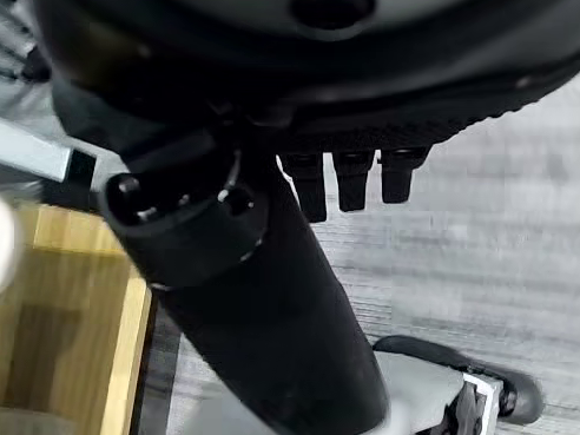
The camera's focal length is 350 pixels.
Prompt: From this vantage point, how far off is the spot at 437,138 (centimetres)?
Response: approx. 7.2 cm

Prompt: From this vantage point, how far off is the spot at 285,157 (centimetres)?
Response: approx. 10.1 cm

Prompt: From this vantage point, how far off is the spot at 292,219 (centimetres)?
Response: approx. 7.3 cm

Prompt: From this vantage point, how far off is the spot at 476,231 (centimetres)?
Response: approx. 44.6 cm

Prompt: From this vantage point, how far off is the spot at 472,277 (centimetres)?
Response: approx. 43.6 cm

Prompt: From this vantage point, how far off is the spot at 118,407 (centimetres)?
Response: approx. 42.8 cm

